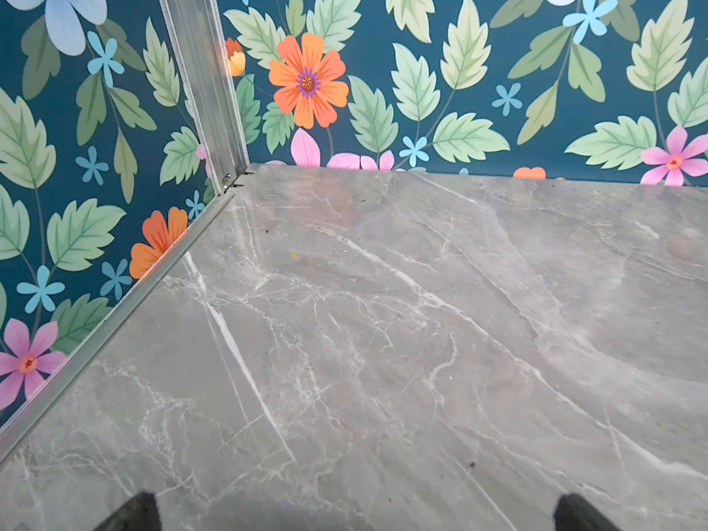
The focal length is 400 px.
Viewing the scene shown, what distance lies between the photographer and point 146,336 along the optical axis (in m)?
0.266

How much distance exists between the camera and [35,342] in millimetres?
301

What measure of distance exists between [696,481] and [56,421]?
0.320 metres

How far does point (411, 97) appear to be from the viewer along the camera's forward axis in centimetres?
42.7

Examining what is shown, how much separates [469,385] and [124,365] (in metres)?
0.207

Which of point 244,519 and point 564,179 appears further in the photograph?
point 564,179

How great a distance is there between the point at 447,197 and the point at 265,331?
0.214 metres

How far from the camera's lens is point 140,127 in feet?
1.282

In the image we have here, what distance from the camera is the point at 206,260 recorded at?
1.075 feet

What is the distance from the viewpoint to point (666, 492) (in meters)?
0.170

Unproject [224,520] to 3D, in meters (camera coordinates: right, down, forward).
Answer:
(-0.057, 0.106, 0.174)

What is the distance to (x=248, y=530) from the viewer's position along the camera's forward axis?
17.0cm

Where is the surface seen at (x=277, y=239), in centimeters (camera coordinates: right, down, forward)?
(-6.6, -2.0, 34.6)

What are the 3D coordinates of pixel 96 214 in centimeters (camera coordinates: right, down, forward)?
(-21.9, -4.0, 34.9)

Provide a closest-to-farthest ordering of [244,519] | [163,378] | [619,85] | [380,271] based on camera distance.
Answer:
1. [244,519]
2. [163,378]
3. [380,271]
4. [619,85]

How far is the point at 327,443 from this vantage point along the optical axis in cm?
19.9

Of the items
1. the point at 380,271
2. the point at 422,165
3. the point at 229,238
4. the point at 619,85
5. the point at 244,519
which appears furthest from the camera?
the point at 422,165

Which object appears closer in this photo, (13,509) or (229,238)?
(13,509)

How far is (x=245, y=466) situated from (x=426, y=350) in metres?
0.116

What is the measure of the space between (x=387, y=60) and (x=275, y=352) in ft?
0.999

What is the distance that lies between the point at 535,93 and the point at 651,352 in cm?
26.4

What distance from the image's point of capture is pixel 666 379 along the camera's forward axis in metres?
0.214
